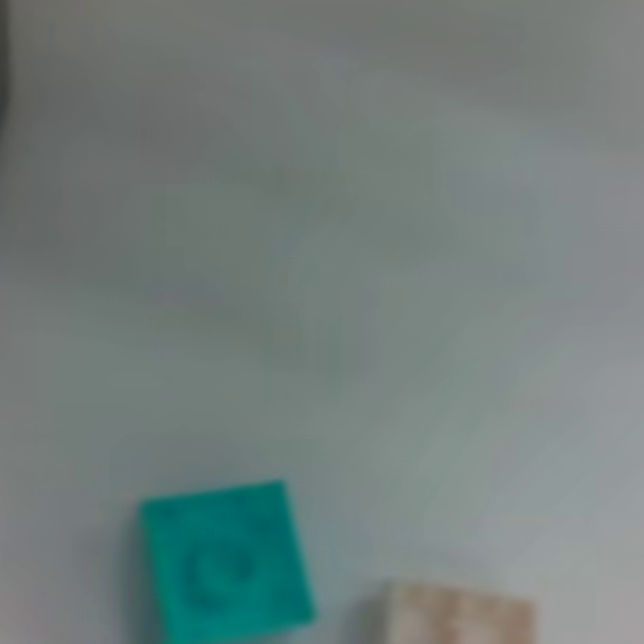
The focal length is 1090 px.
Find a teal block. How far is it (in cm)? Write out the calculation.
Pixel: (226, 562)
Endpoints: (216, 491), (241, 641)
Size in the image = sqrt((241 - 216)^2 + (641 - 491)^2) = 152 px
Real size ≈ 3.1 cm
Distance from the camera = focal length * real size / size in the image = 1090 * 3.1 / 152 = 22.2 cm
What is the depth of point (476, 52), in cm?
29.4
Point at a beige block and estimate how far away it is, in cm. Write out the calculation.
Pixel: (457, 627)
Endpoints: (387, 616), (534, 640)
Size in the image = sqrt((534 - 387)^2 + (640 - 616)^2) = 149 px
Real size ≈ 3.1 cm
Distance from the camera = focal length * real size / size in the image = 1090 * 3.1 / 149 = 22.7 cm
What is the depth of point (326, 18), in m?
0.291
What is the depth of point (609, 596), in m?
0.246
